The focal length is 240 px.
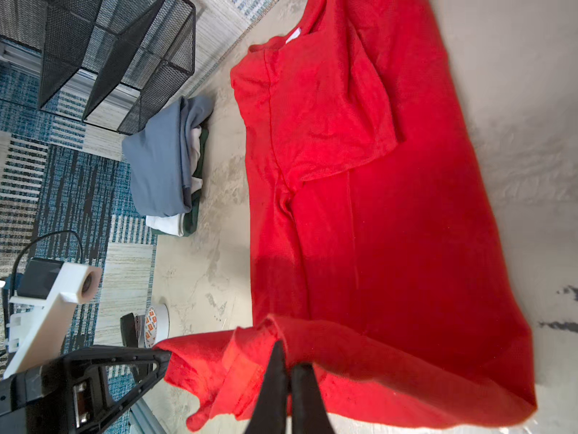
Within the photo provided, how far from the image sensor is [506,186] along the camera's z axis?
0.165 metres

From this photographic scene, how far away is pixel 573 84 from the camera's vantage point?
0.149 metres

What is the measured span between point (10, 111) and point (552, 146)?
2.956 ft

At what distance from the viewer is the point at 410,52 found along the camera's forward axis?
213 mm

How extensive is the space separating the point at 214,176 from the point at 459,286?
0.418 meters

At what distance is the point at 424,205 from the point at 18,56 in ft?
2.763

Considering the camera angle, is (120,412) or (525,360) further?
(120,412)

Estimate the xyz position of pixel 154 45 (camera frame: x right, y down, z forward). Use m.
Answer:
(-0.287, -0.344, 0.515)

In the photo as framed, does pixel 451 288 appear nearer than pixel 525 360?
No

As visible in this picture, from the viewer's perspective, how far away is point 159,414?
0.518 meters

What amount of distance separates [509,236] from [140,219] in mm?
800

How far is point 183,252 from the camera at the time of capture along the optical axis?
1.749 feet

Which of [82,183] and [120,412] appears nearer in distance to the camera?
[120,412]

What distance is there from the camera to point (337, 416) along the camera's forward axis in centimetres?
23.2

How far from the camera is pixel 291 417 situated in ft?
0.209

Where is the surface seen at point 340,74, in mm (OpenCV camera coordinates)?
(50, -132, 240)

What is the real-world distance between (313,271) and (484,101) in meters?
0.203

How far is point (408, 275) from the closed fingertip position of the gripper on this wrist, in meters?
0.145

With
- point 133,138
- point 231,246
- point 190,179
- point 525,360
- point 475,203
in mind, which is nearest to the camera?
point 525,360

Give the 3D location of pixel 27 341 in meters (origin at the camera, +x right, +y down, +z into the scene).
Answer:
(-0.209, 0.093, 0.193)

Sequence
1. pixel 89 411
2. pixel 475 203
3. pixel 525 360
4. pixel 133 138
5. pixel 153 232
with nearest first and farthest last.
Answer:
pixel 525 360, pixel 475 203, pixel 89 411, pixel 133 138, pixel 153 232

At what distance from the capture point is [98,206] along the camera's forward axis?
64.1 cm

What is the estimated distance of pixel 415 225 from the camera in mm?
201

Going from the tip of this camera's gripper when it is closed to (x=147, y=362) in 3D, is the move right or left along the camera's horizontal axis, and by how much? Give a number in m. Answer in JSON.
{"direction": "left", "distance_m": 0.127}

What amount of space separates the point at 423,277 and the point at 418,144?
0.102 meters

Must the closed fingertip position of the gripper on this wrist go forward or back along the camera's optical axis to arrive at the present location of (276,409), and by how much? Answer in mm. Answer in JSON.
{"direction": "back", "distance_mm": 33}

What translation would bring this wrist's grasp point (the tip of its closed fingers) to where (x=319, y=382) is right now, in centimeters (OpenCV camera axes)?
(2.2, 5.4, 6.9)
